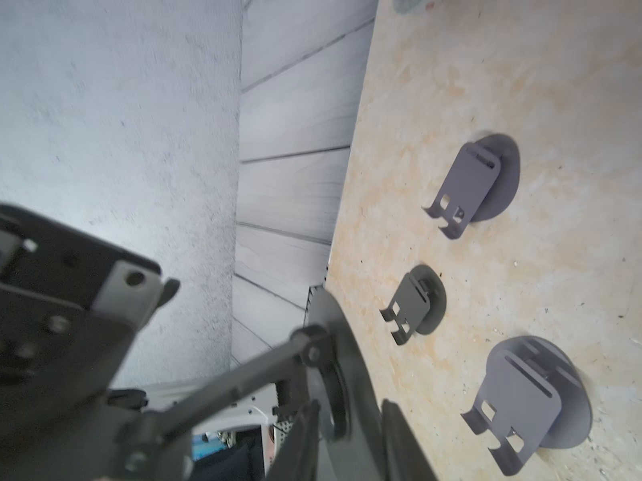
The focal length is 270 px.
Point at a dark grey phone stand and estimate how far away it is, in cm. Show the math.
Position in the image: (533, 391)
Edge pixels: (469, 426), (578, 375)
Size in pixels = sqrt((578 - 469)**2 + (426 - 375)**2) = 120 px
Actual size ~ 10.3 cm
Distance = focal length * actual size / size in pixels = 270 * 10.3 / 120 = 23.2 cm
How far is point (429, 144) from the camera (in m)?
0.354
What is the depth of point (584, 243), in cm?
20.2
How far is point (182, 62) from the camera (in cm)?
46.9
